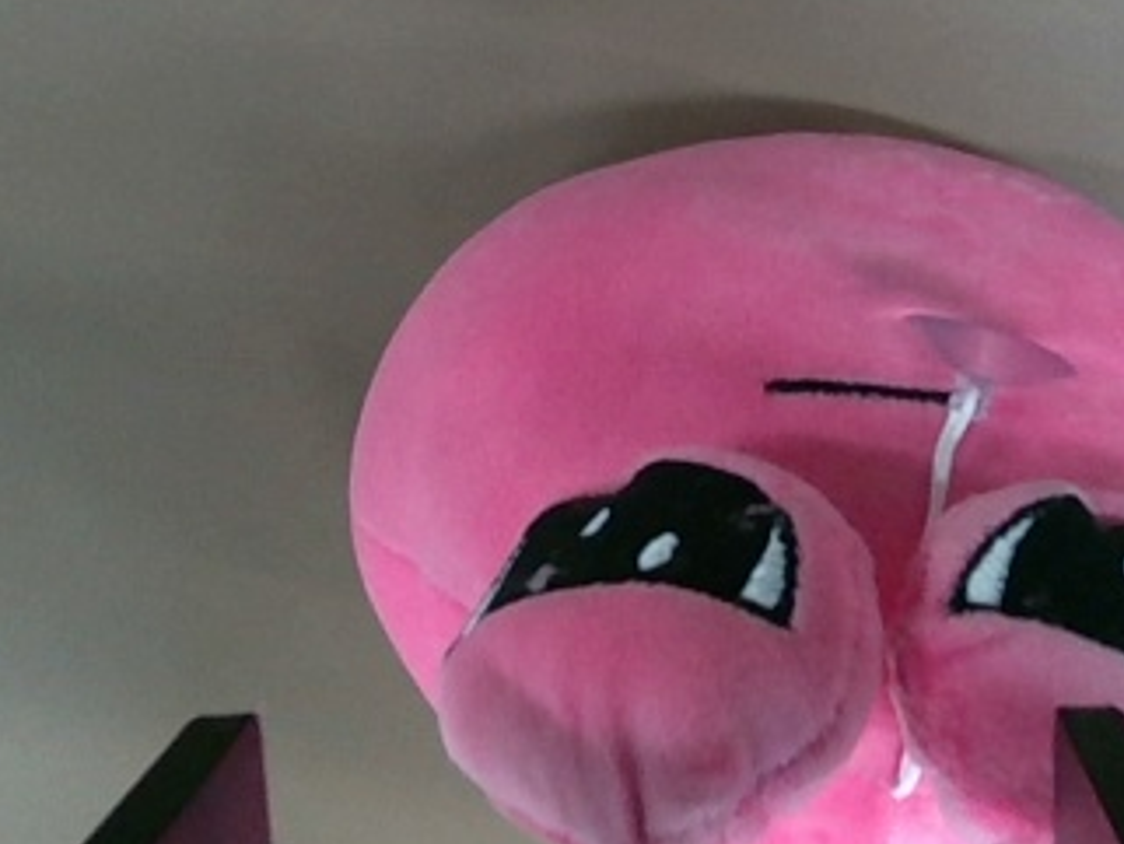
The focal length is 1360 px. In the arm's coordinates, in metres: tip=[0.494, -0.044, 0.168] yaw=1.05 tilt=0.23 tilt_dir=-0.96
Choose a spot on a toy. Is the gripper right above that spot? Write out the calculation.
Toy: pixel (831, 572)
Where the gripper would land: (661, 736)
Error right in the picture ~ 0.020 m
Error up in the picture ~ 0.008 m
Picture right, in the arm's axes = (cos(yaw), sin(yaw)) = (cos(1.05), sin(1.05)) = (0.498, 0.867)
Picture up, in the arm's axes = (-sin(yaw), cos(yaw)) = (-0.867, 0.498)
Move = error right * picture right + error up * picture up = 0.020 * (0.498, 0.867) + 0.008 * (-0.867, 0.498) = (0.003, 0.021) m
Goal = tip + move = (0.494, -0.044) + (0.003, 0.021) = (0.497, -0.023) m
Length of the move = sqrt(0.003**2 + 0.021**2) = 0.021 m
Lined up (within 0.02 m)? 0.021 >= 0.02, so no
